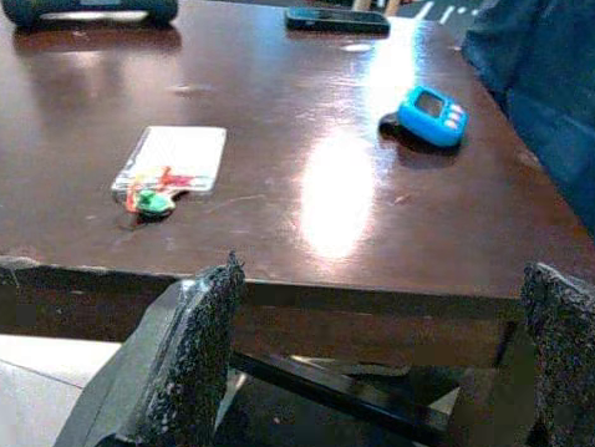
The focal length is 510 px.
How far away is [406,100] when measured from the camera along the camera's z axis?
1.456ft

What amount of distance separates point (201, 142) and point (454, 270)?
231 millimetres

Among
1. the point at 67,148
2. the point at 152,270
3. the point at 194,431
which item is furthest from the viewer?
the point at 67,148

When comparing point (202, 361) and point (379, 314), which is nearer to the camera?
point (202, 361)

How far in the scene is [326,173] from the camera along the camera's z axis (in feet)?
1.286

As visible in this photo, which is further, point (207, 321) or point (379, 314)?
point (379, 314)

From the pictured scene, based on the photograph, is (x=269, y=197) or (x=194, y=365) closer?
(x=194, y=365)

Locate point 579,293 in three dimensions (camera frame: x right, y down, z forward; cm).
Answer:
(5.2, 1.3, 8.9)

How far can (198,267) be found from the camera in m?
0.291

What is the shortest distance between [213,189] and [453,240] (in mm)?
168

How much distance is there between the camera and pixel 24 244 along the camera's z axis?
0.306 m

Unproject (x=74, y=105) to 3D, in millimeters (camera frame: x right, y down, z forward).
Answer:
(-205, -109, 479)

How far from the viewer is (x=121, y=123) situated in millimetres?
447

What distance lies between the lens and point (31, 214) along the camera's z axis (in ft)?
1.082

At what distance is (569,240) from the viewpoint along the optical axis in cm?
32.8

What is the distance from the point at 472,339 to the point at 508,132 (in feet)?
0.872

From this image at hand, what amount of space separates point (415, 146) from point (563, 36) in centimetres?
27.7

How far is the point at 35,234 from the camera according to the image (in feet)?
1.028

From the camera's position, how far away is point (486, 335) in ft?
0.964

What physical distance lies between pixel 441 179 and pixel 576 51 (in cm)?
30.2

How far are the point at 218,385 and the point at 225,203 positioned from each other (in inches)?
9.98

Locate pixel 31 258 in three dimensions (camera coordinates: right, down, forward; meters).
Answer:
(-0.149, 0.020, 0.296)

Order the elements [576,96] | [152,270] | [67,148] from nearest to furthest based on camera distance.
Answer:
[152,270]
[67,148]
[576,96]
